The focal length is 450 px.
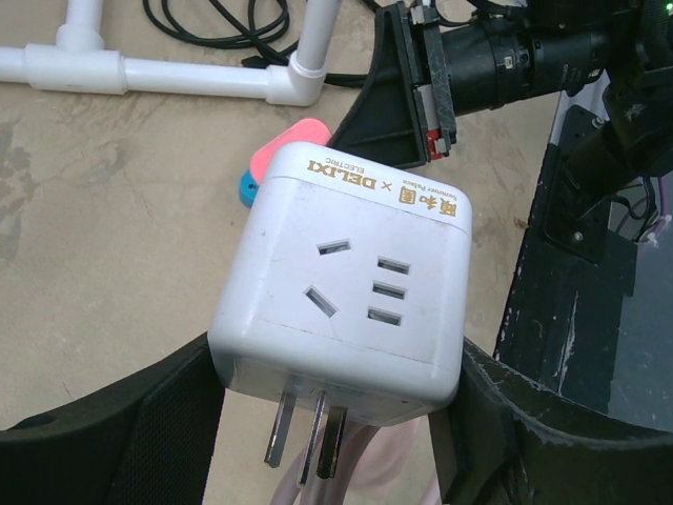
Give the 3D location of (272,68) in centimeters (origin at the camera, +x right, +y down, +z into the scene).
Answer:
(-5.6, -16.2, 40.3)

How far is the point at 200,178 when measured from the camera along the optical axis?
15.01 inches

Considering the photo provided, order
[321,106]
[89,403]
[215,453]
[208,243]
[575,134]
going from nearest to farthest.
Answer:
1. [89,403]
2. [215,453]
3. [208,243]
4. [321,106]
5. [575,134]

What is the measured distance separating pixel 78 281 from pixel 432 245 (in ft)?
0.992

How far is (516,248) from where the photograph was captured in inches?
17.03

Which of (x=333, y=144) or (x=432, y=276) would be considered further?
(x=333, y=144)

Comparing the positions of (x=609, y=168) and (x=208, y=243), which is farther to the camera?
(x=609, y=168)

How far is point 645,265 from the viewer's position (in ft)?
1.498

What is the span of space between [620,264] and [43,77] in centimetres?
54.9

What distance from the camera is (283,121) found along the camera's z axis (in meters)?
0.424

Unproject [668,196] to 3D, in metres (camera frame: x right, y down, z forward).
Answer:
(0.389, -0.066, 0.508)

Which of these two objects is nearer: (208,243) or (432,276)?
(432,276)

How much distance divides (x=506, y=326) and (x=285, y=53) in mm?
333

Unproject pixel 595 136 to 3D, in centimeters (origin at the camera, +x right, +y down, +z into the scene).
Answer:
(25.2, -11.3, 42.5)

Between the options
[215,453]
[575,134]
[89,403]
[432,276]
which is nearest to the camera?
[89,403]

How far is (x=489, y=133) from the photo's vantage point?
48.5cm

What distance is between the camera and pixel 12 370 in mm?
297

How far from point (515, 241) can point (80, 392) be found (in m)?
0.384

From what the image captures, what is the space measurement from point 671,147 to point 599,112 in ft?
0.684

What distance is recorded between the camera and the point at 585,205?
1.484 ft

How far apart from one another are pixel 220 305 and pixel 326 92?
39.3cm

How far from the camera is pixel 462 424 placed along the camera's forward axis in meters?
0.095

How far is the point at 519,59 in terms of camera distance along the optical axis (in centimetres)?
27.9
